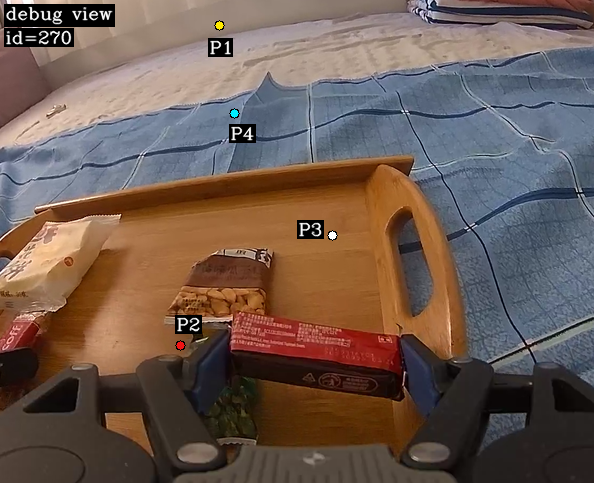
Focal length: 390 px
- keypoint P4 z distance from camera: 50.1 centimeters
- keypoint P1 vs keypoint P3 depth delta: 104.9 centimeters
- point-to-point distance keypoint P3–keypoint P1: 135.9 centimeters
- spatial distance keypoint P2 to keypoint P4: 36.7 centimeters
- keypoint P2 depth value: 21.1 centimeters
